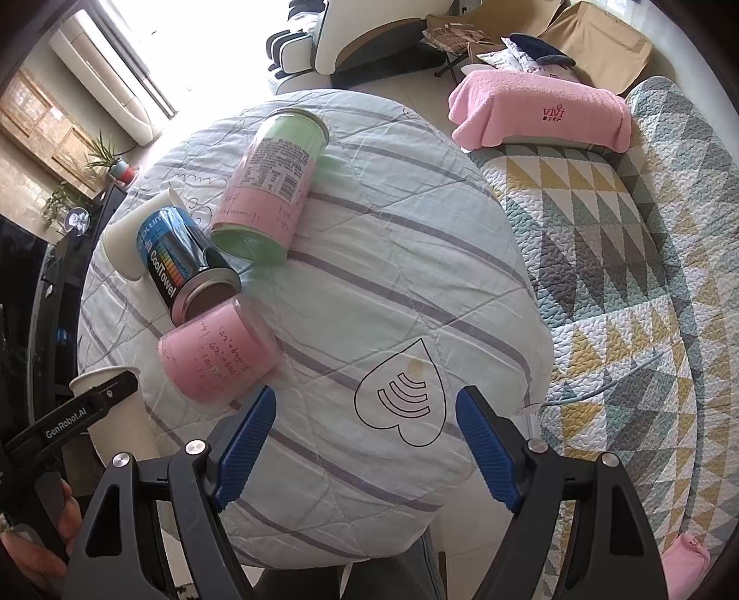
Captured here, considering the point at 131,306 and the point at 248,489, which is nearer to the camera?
the point at 248,489

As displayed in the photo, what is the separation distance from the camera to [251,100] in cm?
144.8

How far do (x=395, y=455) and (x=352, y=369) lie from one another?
0.067 metres

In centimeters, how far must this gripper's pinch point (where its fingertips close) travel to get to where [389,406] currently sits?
6.2

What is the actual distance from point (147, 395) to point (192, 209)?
20.6 cm

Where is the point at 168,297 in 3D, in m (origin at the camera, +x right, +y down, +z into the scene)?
(-0.142, -0.014, 0.171)

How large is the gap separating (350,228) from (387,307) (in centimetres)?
7.3

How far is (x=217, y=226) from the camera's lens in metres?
0.175

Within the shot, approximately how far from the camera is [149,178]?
30.4cm

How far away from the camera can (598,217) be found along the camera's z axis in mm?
542

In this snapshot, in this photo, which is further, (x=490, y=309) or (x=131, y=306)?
(x=131, y=306)

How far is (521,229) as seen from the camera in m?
0.566

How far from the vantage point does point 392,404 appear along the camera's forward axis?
0.604ft

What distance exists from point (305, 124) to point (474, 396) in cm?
23.8

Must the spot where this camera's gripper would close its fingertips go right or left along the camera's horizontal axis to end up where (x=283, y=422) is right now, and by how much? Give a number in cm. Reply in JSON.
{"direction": "left", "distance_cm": 5.9}

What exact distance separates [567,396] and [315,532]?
0.554 metres

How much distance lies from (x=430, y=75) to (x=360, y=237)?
1836 mm

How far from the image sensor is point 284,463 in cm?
18.2

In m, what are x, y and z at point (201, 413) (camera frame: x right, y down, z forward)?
(-0.137, 0.082, 0.202)

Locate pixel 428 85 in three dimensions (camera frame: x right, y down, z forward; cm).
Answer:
(37.7, -136.4, 123.9)

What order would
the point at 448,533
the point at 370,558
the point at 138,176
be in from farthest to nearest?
the point at 138,176, the point at 448,533, the point at 370,558

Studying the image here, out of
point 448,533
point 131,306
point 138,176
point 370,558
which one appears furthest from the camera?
point 138,176

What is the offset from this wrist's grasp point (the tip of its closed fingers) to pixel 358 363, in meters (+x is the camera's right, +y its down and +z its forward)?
(-0.005, -0.004, 0.065)

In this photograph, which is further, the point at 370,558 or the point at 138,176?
the point at 138,176

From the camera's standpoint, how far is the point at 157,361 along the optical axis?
0.221 metres

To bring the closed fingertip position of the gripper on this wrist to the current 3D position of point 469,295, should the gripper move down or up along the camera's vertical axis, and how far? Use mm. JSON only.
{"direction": "up", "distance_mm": 52}

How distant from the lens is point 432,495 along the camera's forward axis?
16.7 centimetres
